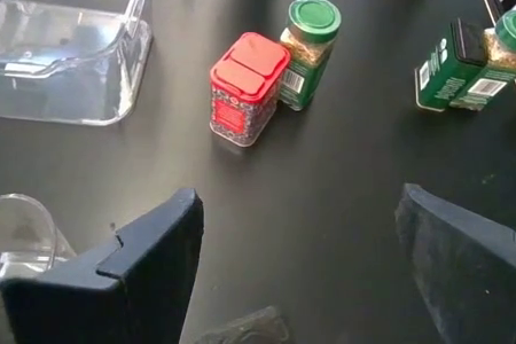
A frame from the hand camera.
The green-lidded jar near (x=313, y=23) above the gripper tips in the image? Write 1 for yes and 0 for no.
1.
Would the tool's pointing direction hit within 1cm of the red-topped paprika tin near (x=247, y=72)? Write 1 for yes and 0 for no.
0
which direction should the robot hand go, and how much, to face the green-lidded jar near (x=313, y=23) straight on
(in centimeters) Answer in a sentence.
Go 2.8cm to the right and 4.3cm up.
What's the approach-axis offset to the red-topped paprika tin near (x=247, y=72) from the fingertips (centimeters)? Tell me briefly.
Around 19.7cm to go.
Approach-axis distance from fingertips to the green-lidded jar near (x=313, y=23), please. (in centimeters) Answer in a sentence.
The green-lidded jar near (x=313, y=23) is 21.5cm ahead.
